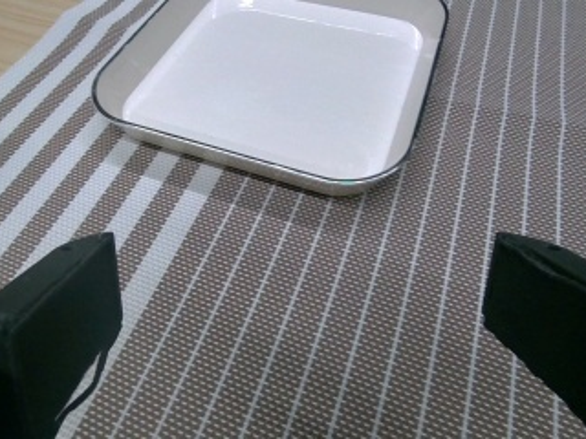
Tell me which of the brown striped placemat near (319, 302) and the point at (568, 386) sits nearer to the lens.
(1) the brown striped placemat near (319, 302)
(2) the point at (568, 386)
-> 2
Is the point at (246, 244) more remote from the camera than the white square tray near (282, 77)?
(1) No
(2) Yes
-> 1
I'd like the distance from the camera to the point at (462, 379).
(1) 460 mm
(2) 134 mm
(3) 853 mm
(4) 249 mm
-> 2
